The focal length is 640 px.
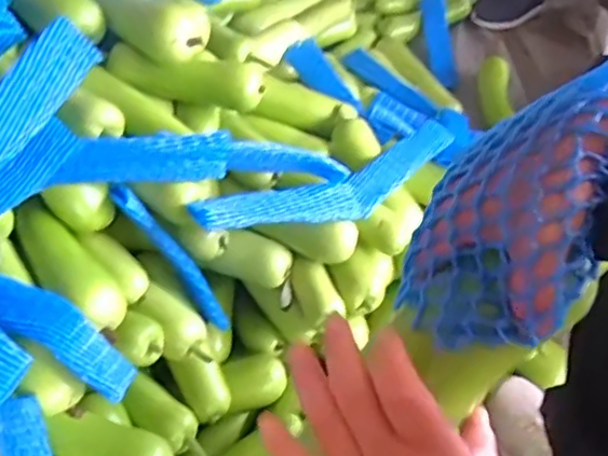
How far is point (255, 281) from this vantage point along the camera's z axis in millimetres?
884

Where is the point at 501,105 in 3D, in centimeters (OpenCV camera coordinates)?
(37.6, -23.2, 122.8)

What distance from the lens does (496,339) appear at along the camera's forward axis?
1.066 feet

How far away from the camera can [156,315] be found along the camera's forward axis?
0.734m

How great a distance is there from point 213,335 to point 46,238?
0.263 m

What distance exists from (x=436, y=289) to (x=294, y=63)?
833mm

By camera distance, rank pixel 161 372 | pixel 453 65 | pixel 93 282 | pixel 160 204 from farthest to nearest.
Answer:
pixel 453 65 > pixel 161 372 > pixel 160 204 > pixel 93 282

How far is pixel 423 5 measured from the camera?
1375 millimetres

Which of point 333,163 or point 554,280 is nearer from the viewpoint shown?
point 554,280

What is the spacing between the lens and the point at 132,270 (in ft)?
2.407

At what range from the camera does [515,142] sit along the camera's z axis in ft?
1.088

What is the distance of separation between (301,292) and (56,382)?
1.177 feet

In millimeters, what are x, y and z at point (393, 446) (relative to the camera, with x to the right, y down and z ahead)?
(42, 103, 292)

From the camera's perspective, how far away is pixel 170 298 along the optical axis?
76.4 cm

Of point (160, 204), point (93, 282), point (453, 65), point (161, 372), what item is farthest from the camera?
point (453, 65)

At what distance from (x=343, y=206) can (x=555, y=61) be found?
2.169 feet

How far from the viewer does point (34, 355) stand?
58.3 centimetres

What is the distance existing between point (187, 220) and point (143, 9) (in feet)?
0.905

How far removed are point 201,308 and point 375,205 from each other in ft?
0.900

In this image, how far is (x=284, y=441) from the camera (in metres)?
0.304

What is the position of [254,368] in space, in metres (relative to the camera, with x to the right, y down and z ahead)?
(-0.068, 0.193, 0.867)

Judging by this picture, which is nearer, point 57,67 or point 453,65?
point 57,67

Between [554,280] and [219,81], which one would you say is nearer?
[554,280]
